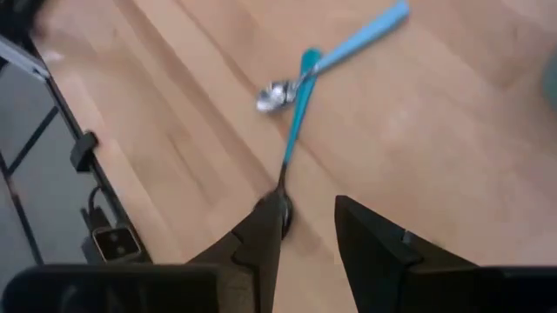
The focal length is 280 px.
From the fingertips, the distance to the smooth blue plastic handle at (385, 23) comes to 20.8 cm.
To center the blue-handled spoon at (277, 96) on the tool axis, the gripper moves 1.3 cm left and 1.5 cm up.
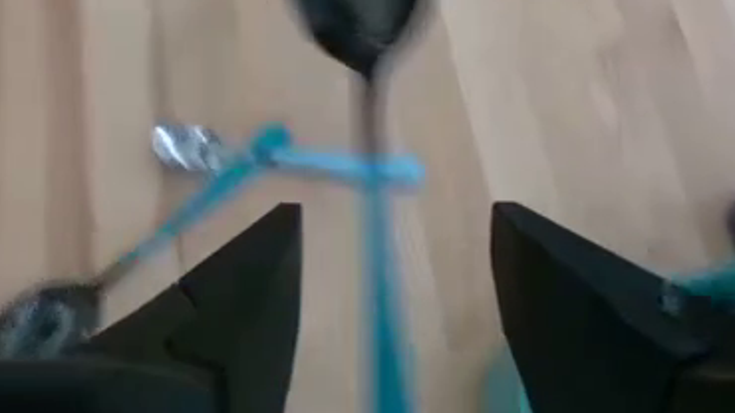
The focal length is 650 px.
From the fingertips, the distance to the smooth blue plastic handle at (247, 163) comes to 27.8 cm.
